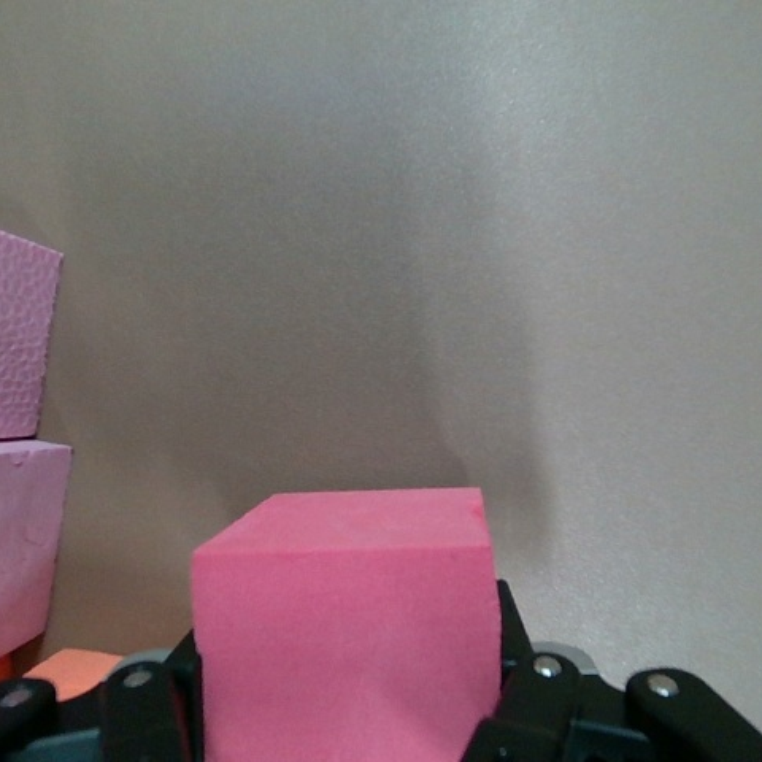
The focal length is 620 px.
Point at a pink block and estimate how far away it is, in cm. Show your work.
Position in the image: (345, 607)
Edge pixels: (196, 625), (499, 625)
Apparent size = 499 - 196 = 303 px
True size ≈ 5.5 cm
Distance = focal length * true size / apparent size = 620 * 5.5 / 303 = 11.3 cm
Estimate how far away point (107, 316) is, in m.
0.20
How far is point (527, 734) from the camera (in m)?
0.09
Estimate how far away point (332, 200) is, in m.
0.19
